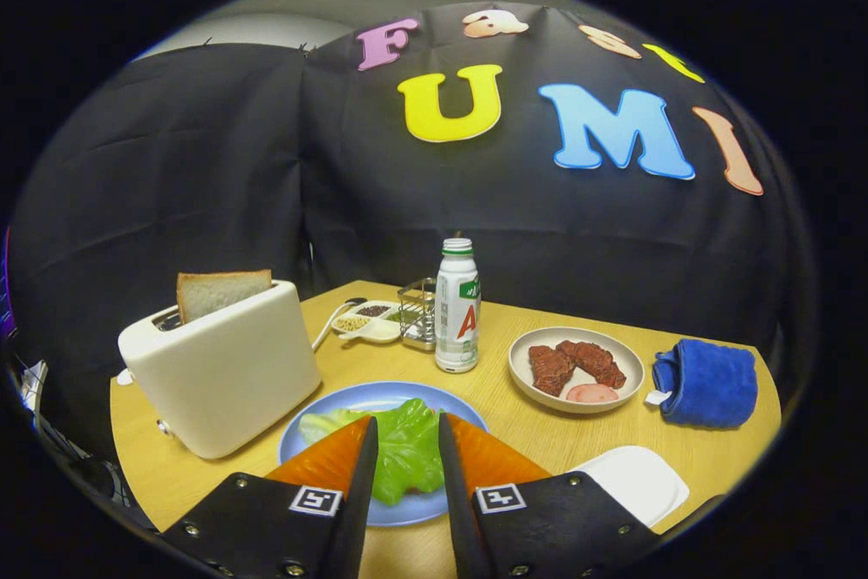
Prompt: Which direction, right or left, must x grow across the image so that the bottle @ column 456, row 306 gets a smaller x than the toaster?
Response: Left.

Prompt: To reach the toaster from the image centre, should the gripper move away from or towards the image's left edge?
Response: Towards.

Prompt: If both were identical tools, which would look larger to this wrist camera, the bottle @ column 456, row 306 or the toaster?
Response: The toaster.

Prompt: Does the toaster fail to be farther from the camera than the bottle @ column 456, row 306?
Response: Yes.

